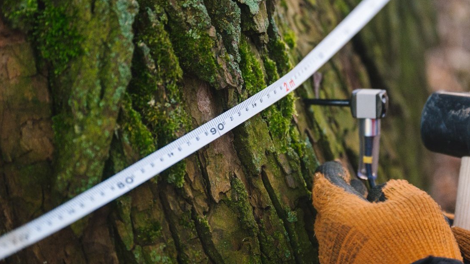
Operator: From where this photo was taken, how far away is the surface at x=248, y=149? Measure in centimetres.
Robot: 51.1 centimetres
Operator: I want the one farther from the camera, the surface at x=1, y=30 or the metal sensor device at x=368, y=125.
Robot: the metal sensor device at x=368, y=125
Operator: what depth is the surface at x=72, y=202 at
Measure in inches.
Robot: 17.5 inches
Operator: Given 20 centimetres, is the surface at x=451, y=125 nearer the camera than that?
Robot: nope
